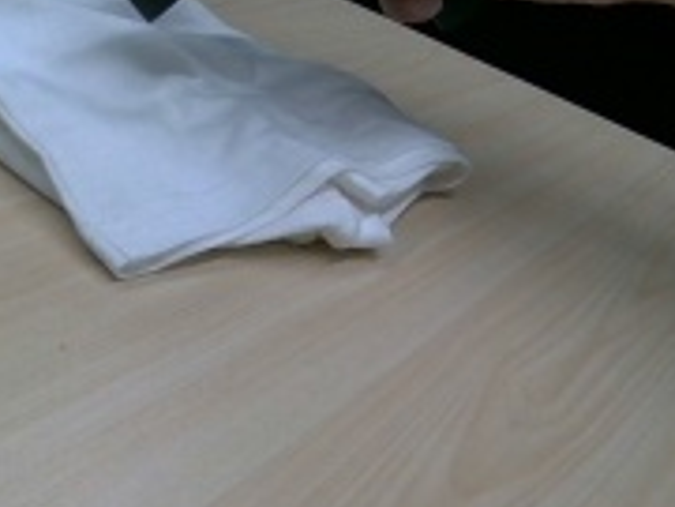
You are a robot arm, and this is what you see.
How far is the folded white cloth near 170,125 located from the surface at 279,445, in cm? Return JSON.
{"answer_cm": 14.2}

12 centimetres — is the surface at 245,234 closer than that to the camera? Return JSON.
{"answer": false}

What depth would a depth sensor at the camera report for the folded white cloth near 170,125, in cm? Return JSON.
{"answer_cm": 29.2}

